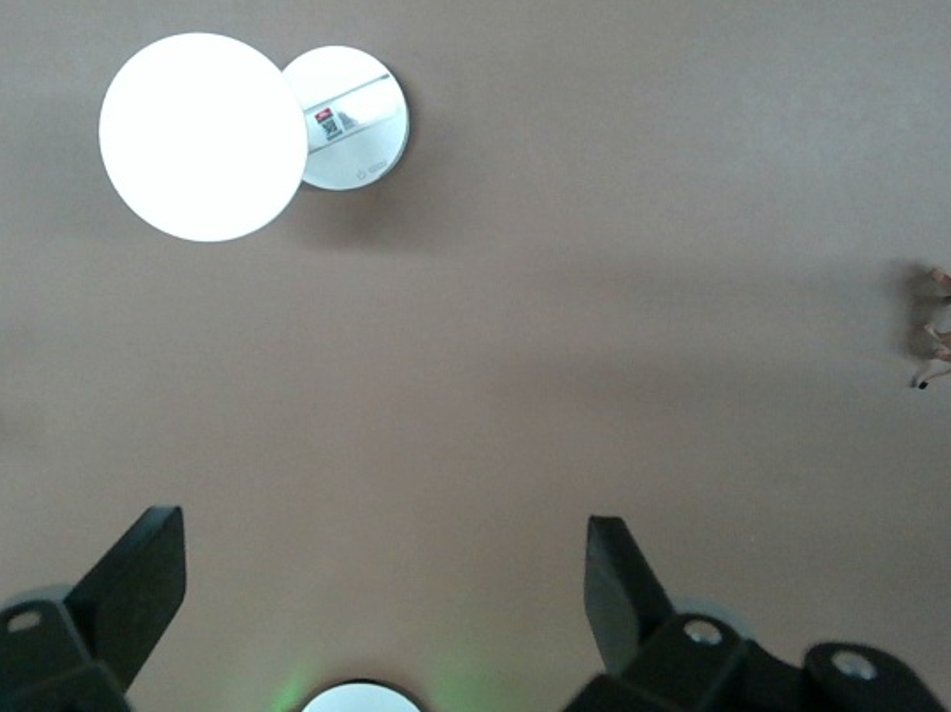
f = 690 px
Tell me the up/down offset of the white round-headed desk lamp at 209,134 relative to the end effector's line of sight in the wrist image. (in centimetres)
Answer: 13.5 up
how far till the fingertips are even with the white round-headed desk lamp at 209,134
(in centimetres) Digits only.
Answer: 23.9
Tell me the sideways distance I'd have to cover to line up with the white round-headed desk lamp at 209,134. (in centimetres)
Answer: 11.6 left
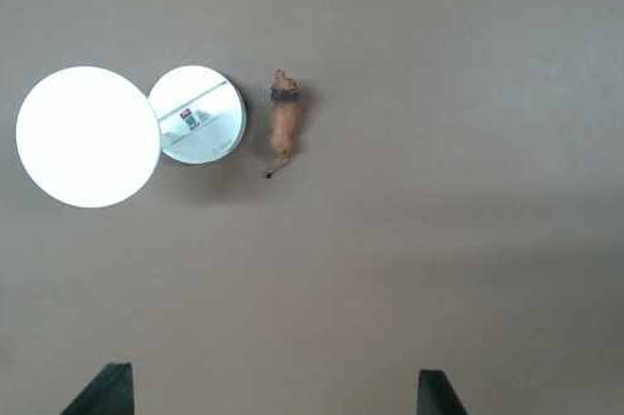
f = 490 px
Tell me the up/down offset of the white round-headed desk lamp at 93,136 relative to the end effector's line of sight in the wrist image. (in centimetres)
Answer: 10.5 up
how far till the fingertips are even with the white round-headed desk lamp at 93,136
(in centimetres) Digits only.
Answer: 25.0
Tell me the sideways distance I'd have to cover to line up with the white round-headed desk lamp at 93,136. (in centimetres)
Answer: 16.9 left
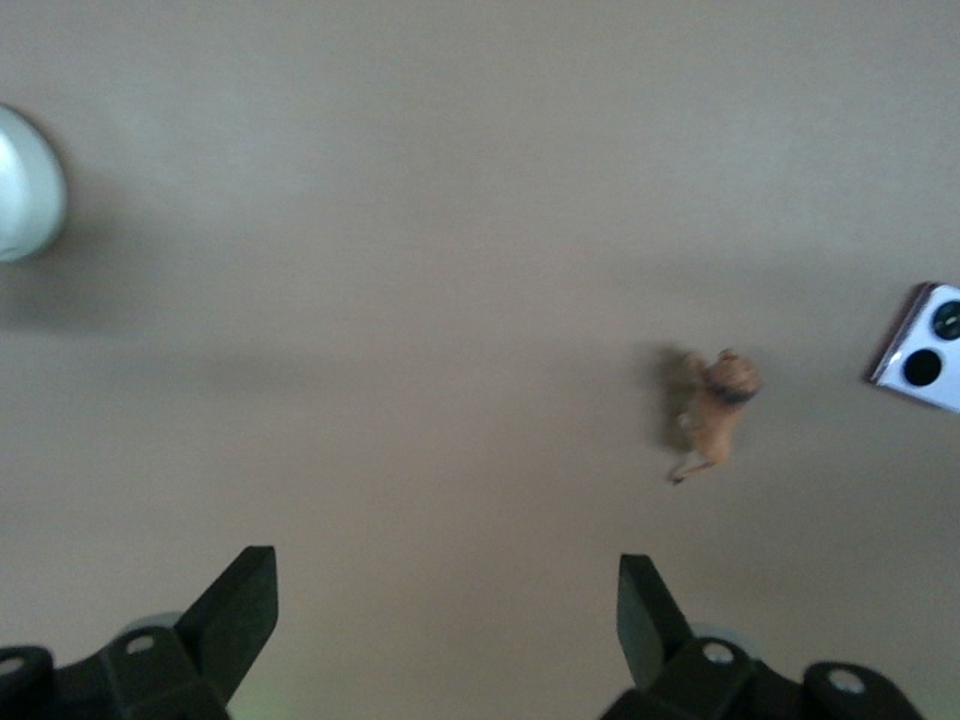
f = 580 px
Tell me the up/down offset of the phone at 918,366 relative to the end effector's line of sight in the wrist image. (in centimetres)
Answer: 3.7 up
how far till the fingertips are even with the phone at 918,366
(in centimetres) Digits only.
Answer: 28.3
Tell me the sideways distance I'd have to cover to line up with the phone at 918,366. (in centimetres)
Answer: 34.3 right
